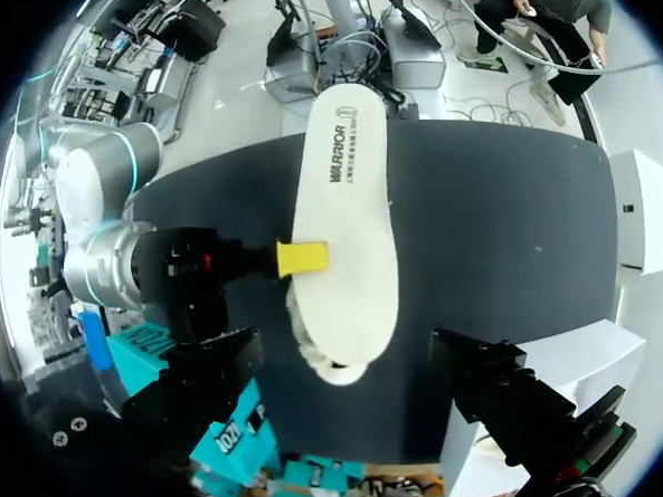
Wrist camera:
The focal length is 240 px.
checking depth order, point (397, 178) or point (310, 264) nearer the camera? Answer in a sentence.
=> Between point (397, 178) and point (310, 264), the one closer to the camera is point (310, 264).
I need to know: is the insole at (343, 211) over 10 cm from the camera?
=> yep
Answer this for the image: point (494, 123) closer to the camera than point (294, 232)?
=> nope
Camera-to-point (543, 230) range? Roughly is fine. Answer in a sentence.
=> The camera is separated from point (543, 230) by 26 cm.
